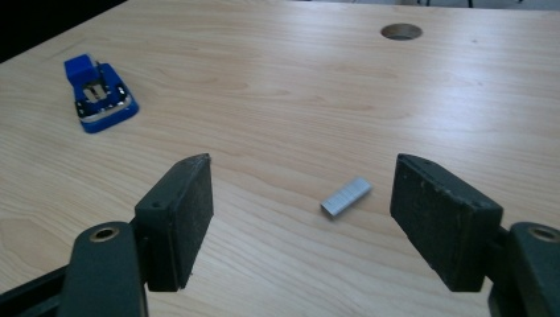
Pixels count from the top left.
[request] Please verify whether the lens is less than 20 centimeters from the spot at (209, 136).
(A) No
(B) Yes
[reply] (A)
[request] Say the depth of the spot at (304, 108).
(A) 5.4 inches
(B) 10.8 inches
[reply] (B)
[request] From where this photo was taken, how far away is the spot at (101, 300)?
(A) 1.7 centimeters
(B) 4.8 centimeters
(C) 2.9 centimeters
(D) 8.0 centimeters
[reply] (B)
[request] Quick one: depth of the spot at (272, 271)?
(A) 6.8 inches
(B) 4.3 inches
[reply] (A)
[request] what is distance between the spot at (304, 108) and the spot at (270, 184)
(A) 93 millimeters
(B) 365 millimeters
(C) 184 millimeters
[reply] (A)
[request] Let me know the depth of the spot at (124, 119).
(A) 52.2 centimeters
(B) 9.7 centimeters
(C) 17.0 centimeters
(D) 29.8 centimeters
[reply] (D)
